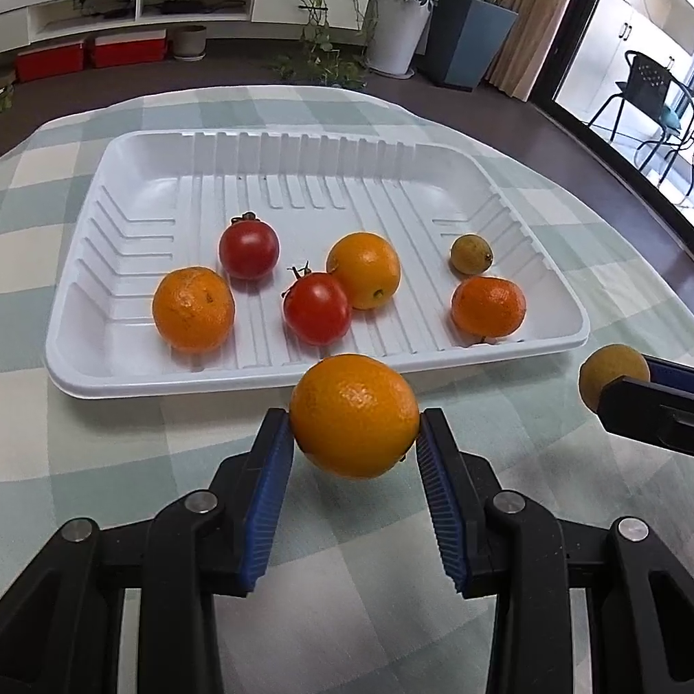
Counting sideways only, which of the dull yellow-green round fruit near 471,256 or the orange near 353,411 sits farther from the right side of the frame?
The orange.
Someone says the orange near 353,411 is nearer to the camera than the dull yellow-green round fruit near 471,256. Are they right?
Yes.
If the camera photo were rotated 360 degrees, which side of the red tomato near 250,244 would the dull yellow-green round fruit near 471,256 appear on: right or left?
Right.
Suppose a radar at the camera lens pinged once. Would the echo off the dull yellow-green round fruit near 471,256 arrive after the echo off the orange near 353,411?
Yes.
